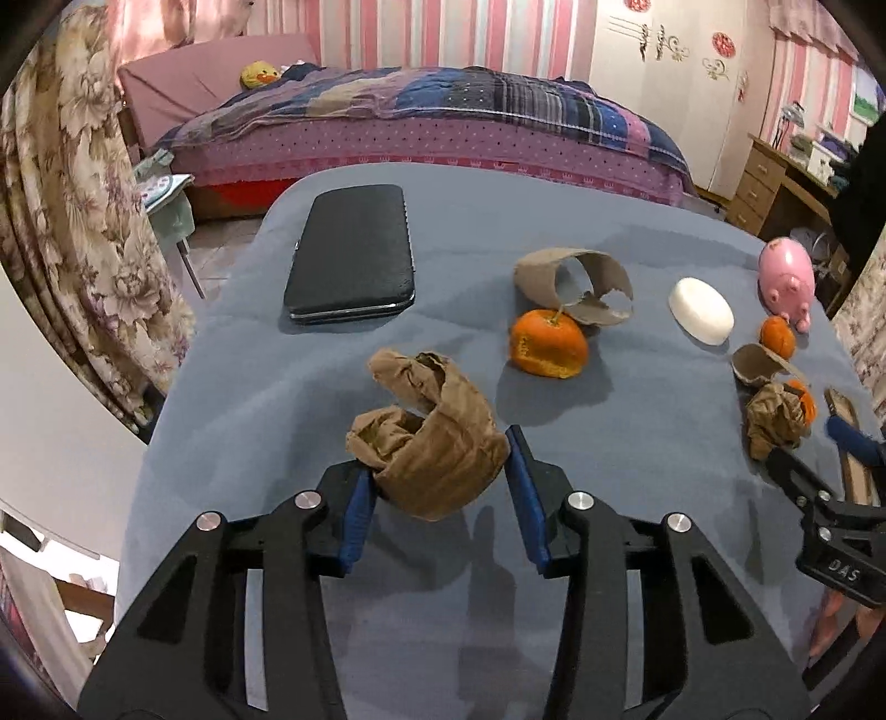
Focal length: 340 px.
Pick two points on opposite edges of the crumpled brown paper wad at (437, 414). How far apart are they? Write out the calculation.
Actual size ≈ 4.3 cm
Opposite edges: (374, 472), (472, 383)
Size in pixels = √((472 - 374)² + (472 - 383)²) = 132 px
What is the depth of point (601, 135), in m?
0.836
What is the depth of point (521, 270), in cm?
19.5
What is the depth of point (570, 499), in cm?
7.3
